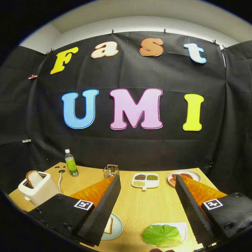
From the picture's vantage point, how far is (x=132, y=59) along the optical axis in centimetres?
73.7

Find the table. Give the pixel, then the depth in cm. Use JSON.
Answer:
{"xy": [144, 206], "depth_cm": 37.6}

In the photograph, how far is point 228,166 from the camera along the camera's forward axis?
1.899 ft

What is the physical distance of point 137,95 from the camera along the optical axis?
0.758 m

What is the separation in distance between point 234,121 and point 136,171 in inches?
35.85

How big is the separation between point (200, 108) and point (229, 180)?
74.1 cm

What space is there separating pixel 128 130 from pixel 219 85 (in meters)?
0.867

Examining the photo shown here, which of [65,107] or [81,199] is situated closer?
[81,199]

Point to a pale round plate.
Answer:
(117, 227)

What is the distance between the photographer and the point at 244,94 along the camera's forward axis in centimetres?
48.3

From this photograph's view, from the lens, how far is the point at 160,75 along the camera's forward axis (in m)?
0.722

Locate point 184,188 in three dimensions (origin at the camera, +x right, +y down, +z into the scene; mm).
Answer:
(58, 76, 92)

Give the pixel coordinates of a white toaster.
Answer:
[37,192]

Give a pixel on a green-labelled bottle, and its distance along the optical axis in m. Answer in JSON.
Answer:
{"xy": [71, 163], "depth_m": 0.660}

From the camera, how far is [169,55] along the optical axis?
2.272 ft

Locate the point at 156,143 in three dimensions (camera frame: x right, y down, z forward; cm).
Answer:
(20.9, 13.9, 77.4)

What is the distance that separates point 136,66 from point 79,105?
0.532 metres

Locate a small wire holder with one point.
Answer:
[111, 170]

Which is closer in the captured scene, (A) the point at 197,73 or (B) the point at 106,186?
(B) the point at 106,186

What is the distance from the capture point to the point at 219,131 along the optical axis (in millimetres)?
701

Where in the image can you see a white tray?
(181, 228)

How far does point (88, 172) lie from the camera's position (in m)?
0.741

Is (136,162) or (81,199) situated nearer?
(81,199)
